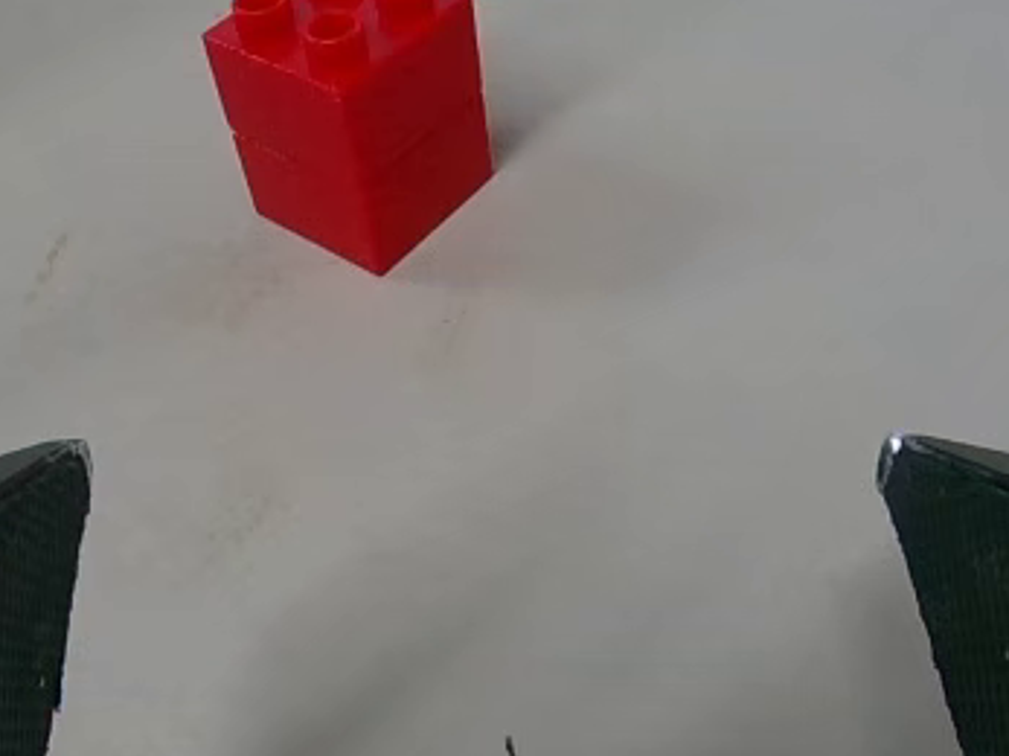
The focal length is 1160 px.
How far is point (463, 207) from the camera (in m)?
0.18
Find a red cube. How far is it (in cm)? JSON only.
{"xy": [344, 65], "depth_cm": 16.1}
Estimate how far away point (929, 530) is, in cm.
9.3
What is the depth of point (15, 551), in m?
0.08
